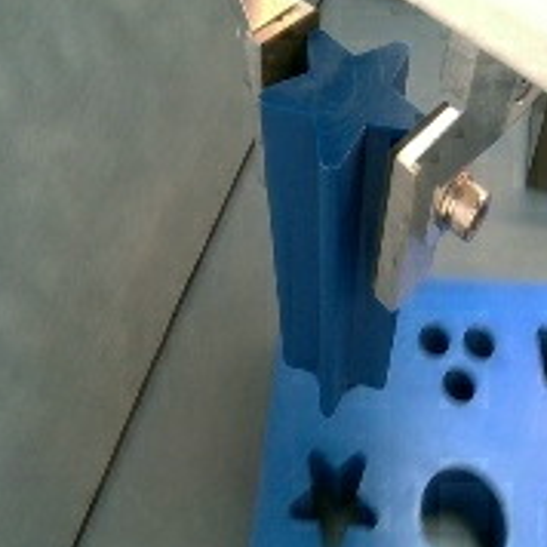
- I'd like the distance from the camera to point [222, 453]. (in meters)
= 0.323
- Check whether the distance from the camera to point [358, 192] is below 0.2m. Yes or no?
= Yes
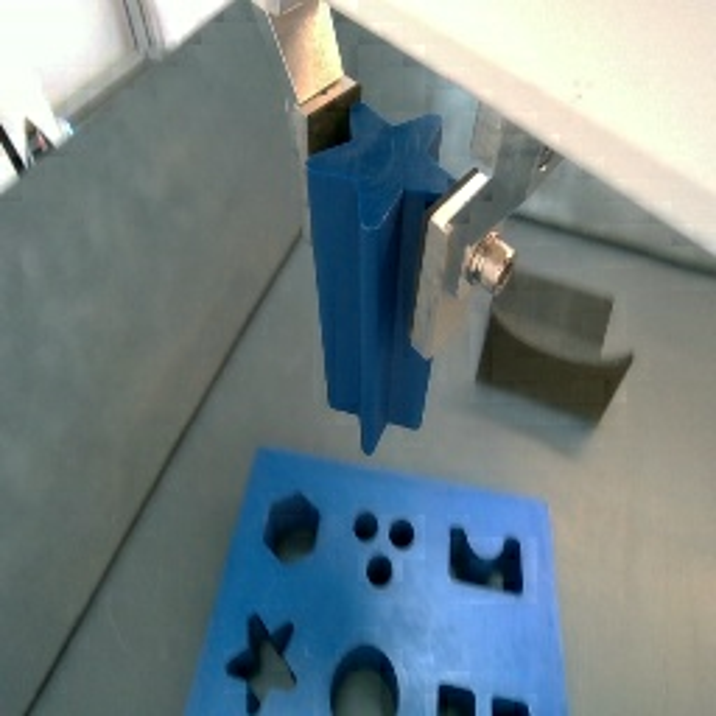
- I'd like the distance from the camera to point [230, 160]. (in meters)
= 0.503
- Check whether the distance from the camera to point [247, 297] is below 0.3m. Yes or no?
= No
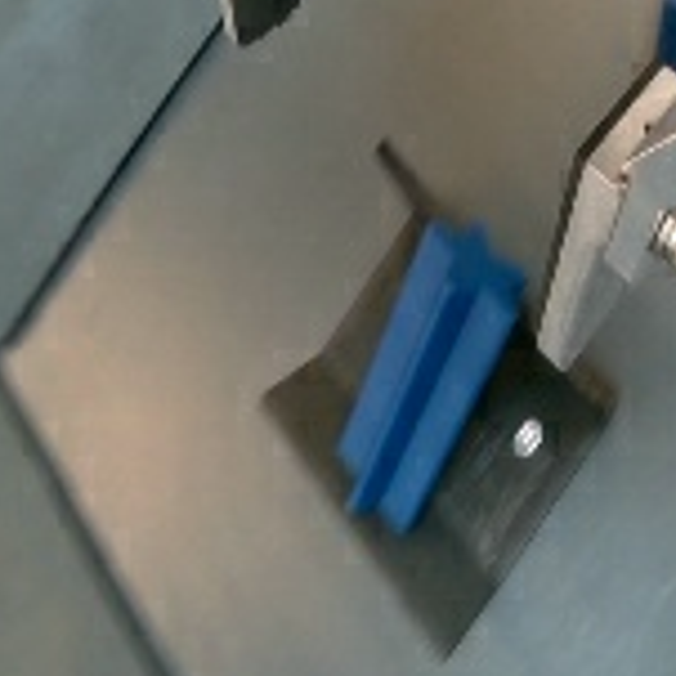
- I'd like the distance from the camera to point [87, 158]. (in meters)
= 0.406
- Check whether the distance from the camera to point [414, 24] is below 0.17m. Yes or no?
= No
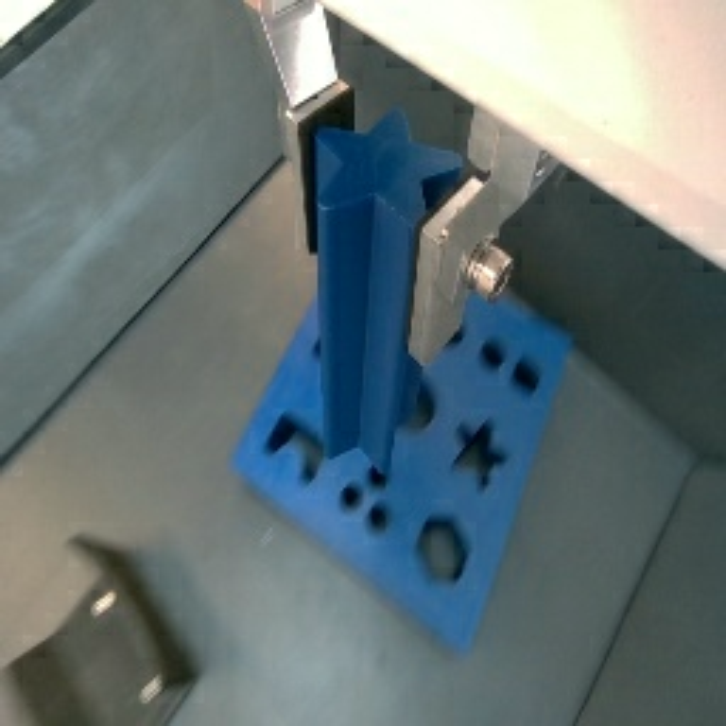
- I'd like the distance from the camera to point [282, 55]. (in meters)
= 0.121
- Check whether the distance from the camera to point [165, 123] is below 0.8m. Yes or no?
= Yes
